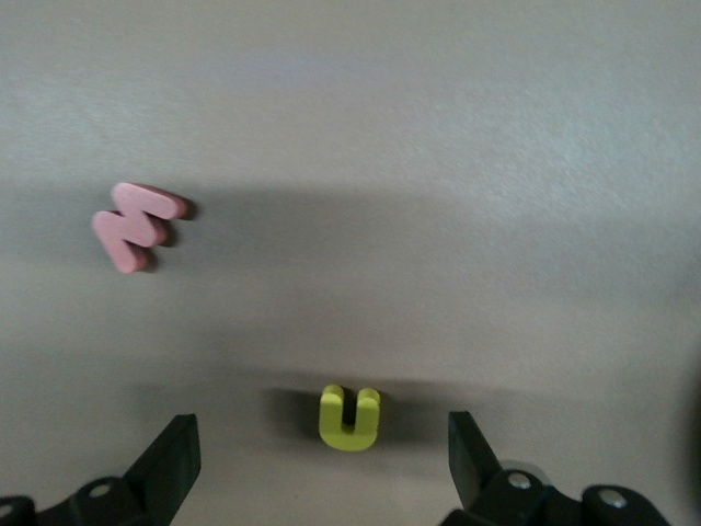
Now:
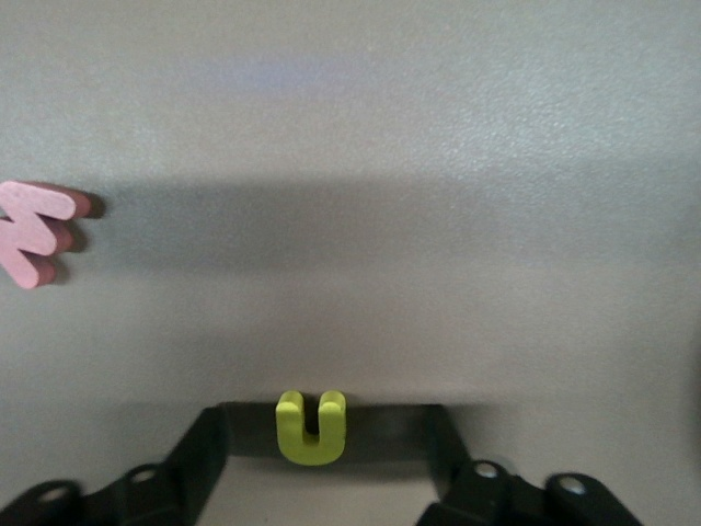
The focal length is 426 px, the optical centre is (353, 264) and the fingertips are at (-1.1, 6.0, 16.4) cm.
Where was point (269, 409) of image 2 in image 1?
[308, 396]
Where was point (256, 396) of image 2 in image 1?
[291, 382]
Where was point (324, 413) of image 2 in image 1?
[362, 407]
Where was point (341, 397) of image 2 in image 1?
[377, 394]
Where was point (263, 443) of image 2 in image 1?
[297, 426]
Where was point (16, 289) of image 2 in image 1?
[114, 273]
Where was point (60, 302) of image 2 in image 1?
[147, 287]
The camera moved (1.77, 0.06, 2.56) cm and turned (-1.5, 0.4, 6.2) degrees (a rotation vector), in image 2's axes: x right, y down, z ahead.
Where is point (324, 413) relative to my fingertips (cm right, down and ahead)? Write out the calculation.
In image 1: (362, 407)
Lens distortion: small
Corrected for the turn = (362, 407) rotated by (1.5, -0.4, -6.2) degrees = (374, 393)
Disparity in x = 374 − 324 = 50 px
Pixels from centre = 374 − 353 = 21 px
Depth = (focal length × move right − pixels from centre × move ahead) ÷ disparity = (426 × 1.77 − 21 × 2.56) ÷ 50 = (754.02 − 53.76) ÷ 50 = 700.26 ÷ 50 = 14.0 cm
Right of the camera = (x − centre x) × depth ÷ focal length = (324 − 353) × 14.0 ÷ 426 = -1.0 cm
Down from the camera = (y − centre y) × depth ÷ focal length = (413 − 264) × 14.0 ÷ 426 = 4.9 cm
Offset = (right, down, depth) − fingertips = (-1.0, 4.9, 14.0) − (-1.1, 6.0, 16.4) = (0.1, -1.1, -2.4) cm
Between the fingers? maybe
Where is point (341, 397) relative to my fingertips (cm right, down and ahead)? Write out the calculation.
In image 1: (377, 394)
Lens distortion: small
Corrected for the turn = (377, 394) rotated by (1.5, -0.4, -6.2) degrees = (387, 379)
Disparity in x = 387 − 341 = 46 px
Pixels from centre = 387 − 353 = 34 px
Depth = (focal length × move right − pixels from centre × move ahead) ÷ disparity = (426 × 1.77 − 34 × 2.56) ÷ 46 = (754.02 − 87.04) ÷ 46 = 666.98 ÷ 46 = 14.5 cm
Right of the camera = (x − centre x) × depth ÷ focal length = (341 − 353) × 14.5 ÷ 426 = -0.4 cm
Down from the camera = (y − centre y) × depth ÷ focal length = (397 − 264) × 14.5 ÷ 426 = 4.5 cm
Offset = (right, down, depth) − fingertips = (-0.4, 4.5, 14.5) − (-1.1, 6.0, 16.4) = (0.7, -1.5, -1.9) cm
Between the fingers? maybe
